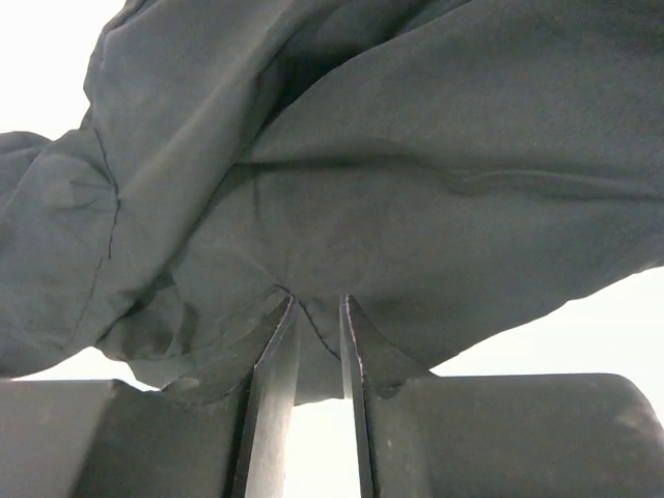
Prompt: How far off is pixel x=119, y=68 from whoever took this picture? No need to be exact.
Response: roughly 202 millimeters

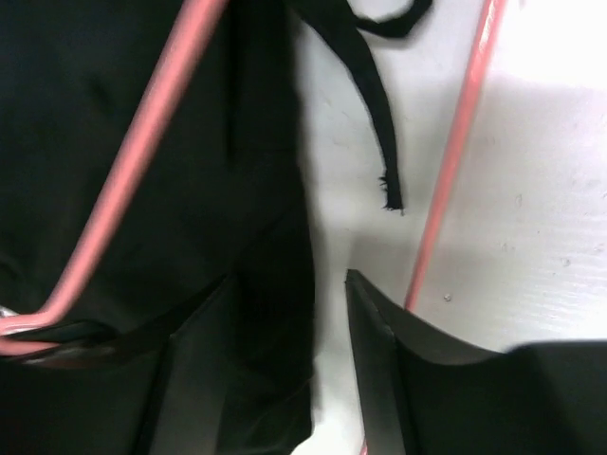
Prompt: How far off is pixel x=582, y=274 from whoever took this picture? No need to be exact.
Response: roughly 103 millimeters

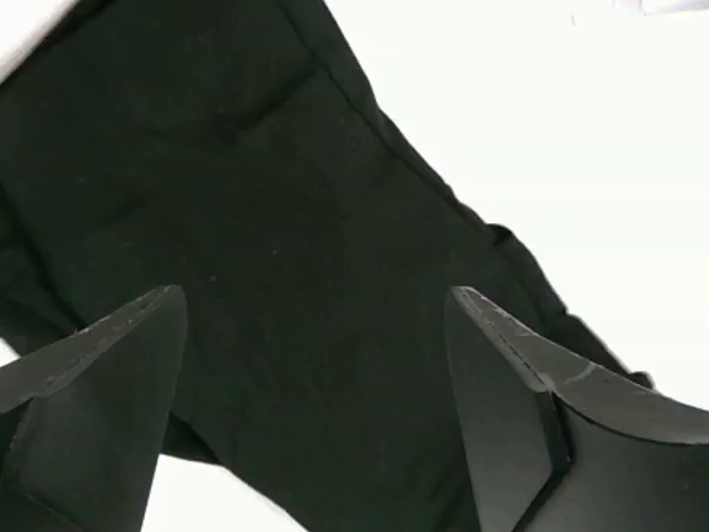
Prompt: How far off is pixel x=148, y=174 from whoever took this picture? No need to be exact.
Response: roughly 315 millimeters

